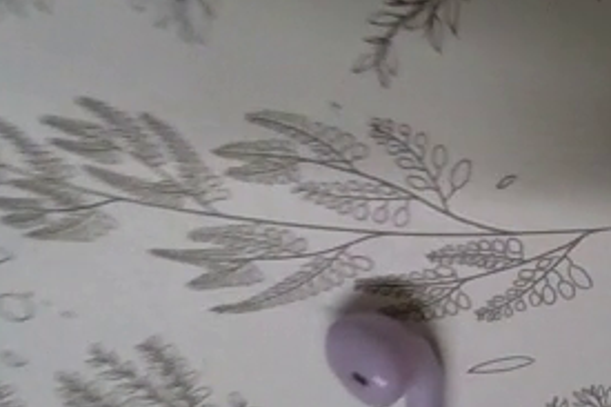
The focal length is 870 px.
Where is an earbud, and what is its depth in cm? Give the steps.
Pixel: (383, 359)
Opposite edges: (372, 403), (434, 350)
Span in the image = √((434 − 372)² + (403 − 350)²) = 82 px
True span ≈ 1.3 cm
Distance from the camera = focal length × true span ÷ span in the image = 870 × 1.3 ÷ 82 = 13.8 cm
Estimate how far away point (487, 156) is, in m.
0.13
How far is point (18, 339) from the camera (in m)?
0.15
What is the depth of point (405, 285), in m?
0.14
